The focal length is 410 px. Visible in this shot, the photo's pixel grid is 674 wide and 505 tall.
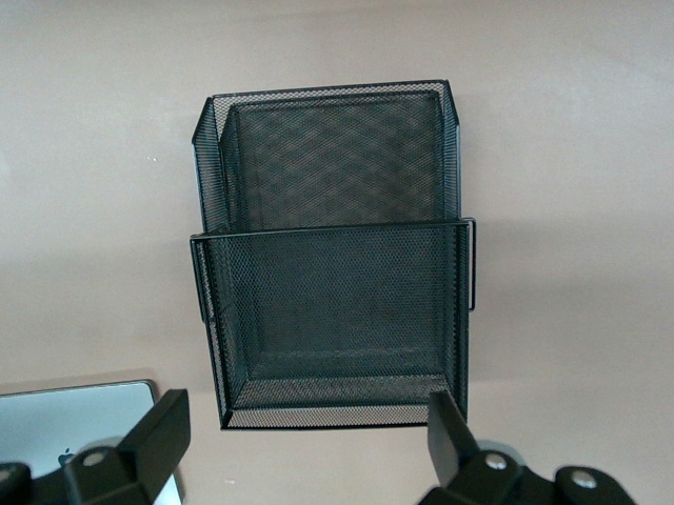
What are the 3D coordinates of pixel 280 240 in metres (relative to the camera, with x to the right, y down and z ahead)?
(-0.074, -0.017, 0.514)

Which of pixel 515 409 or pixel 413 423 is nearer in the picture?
pixel 413 423

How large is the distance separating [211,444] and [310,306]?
26.6 cm

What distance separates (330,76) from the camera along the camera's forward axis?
0.475 m

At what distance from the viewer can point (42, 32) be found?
1.573 feet

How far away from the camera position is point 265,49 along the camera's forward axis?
47.2 centimetres

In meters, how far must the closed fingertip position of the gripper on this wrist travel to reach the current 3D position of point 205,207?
0.276

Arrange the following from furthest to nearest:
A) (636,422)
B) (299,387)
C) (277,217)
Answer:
(636,422), (277,217), (299,387)

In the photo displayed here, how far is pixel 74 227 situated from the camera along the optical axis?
0.530 meters

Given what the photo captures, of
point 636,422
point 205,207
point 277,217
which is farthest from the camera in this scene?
point 636,422

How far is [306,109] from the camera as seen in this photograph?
482mm

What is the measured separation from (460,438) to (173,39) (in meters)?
0.524

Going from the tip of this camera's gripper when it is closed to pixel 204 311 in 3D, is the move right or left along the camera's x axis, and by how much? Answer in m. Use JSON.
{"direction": "left", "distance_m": 0.119}

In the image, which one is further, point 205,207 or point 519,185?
point 519,185

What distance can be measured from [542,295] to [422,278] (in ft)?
0.518

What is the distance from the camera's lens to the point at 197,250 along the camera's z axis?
378 mm

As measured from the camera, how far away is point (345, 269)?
516 mm

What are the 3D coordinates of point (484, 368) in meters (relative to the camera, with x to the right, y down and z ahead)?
(0.195, 0.154, 0.546)

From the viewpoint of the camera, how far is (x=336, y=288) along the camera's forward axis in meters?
0.522

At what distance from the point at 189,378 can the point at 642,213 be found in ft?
2.061

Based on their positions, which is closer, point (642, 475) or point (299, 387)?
point (299, 387)

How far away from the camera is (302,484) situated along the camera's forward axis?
0.599 meters

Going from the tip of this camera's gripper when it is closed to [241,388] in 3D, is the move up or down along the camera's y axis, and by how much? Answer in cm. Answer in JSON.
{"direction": "down", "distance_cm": 9.5}

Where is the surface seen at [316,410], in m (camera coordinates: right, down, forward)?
(-0.024, 0.162, 0.419)

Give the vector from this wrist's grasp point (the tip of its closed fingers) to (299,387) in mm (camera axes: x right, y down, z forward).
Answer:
(-35, 93, 301)

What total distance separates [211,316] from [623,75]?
1.724 ft

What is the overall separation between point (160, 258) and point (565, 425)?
23.44 inches
